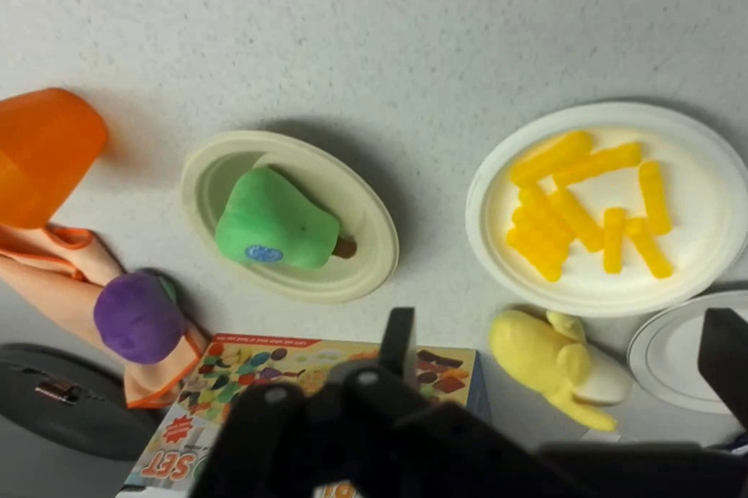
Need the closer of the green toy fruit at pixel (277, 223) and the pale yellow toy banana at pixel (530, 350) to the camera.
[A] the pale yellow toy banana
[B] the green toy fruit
[B]
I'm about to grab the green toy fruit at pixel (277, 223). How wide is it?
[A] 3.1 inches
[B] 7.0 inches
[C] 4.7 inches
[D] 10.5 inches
[A]
